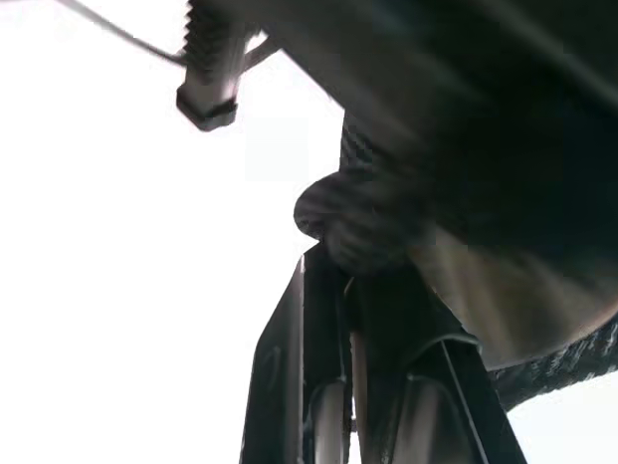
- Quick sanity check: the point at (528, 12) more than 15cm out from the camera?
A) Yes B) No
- B
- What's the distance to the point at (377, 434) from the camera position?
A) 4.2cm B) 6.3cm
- B
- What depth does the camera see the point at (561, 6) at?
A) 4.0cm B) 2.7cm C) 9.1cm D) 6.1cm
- D
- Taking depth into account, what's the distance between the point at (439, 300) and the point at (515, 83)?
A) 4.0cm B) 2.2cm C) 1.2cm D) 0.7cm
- A
